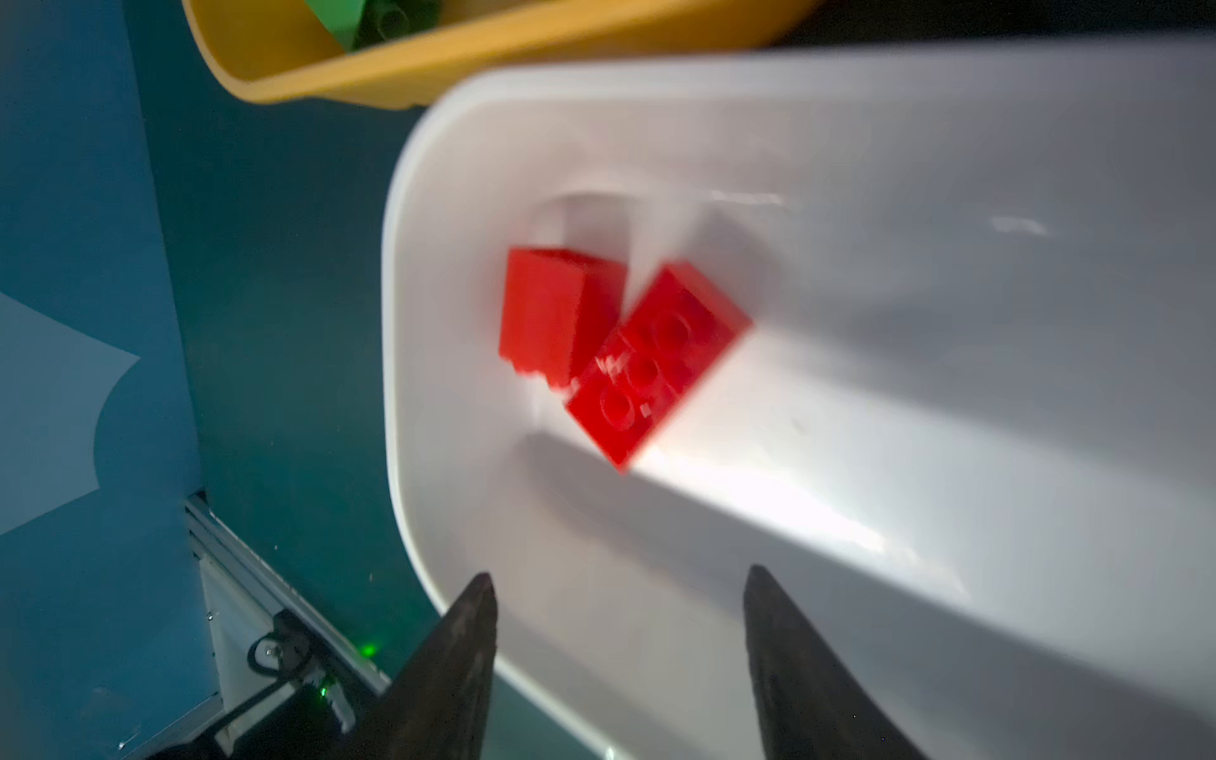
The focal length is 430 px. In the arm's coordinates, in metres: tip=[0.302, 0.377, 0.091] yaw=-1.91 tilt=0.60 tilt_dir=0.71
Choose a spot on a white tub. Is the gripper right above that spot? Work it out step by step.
White tub: pixel (947, 441)
Going straight down, the gripper lands at: (710, 461)
Gap right in the picture ~ 0.067 m
Gap up in the picture ~ 0.020 m
Picture right, in the arm's axes = (cos(yaw), sin(yaw)) = (cos(-1.91), sin(-1.91)) = (-0.333, -0.943)
Picture up, in the arm's axes = (-sin(yaw), cos(yaw)) = (0.943, -0.333)
Move = gap right * picture right + gap up * picture up = 0.067 * (-0.333, -0.943) + 0.020 * (0.943, -0.333) = (-0.003, -0.070) m
Goal = tip + move = (0.302, 0.377) + (-0.003, -0.070) = (0.299, 0.307) m
Length of the move = sqrt((-0.003)**2 + (-0.070)**2) = 0.070 m
Lined up (within 0.02 m)? 0.070 >= 0.02, so no
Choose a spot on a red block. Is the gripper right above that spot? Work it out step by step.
Red block: pixel (686, 323)
Going straight down, the gripper lands at: (710, 461)
Gap right in the picture ~ -0.001 m
Gap up in the picture ~ 0.051 m
Picture right, in the arm's axes = (cos(yaw), sin(yaw)) = (cos(-1.91), sin(-1.91)) = (-0.333, -0.943)
Picture up, in the arm's axes = (-sin(yaw), cos(yaw)) = (0.943, -0.333)
Move = gap right * picture right + gap up * picture up = -0.001 * (-0.333, -0.943) + 0.051 * (0.943, -0.333) = (0.048, -0.016) m
Goal = tip + move = (0.302, 0.377) + (0.048, -0.016) = (0.350, 0.361) m
Length of the move = sqrt(0.048**2 + (-0.016)**2) = 0.051 m
Lined up (within 0.02 m)? 0.051 >= 0.02, so no
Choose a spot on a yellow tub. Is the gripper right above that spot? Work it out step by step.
Yellow tub: pixel (272, 54)
Going straight down, the gripper lands at: (710, 461)
Gap right in the picture ~ -0.164 m
Gap up in the picture ~ 0.144 m
Picture right, in the arm's axes = (cos(yaw), sin(yaw)) = (cos(-1.91), sin(-1.91)) = (-0.333, -0.943)
Picture up, in the arm's axes = (-sin(yaw), cos(yaw)) = (0.943, -0.333)
Move = gap right * picture right + gap up * picture up = -0.164 * (-0.333, -0.943) + 0.144 * (0.943, -0.333) = (0.190, 0.107) m
Goal = tip + move = (0.302, 0.377) + (0.190, 0.107) = (0.492, 0.484) m
Length of the move = sqrt(0.190**2 + 0.107**2) = 0.218 m
Lined up (within 0.02 m)? 0.218 >= 0.02, so no
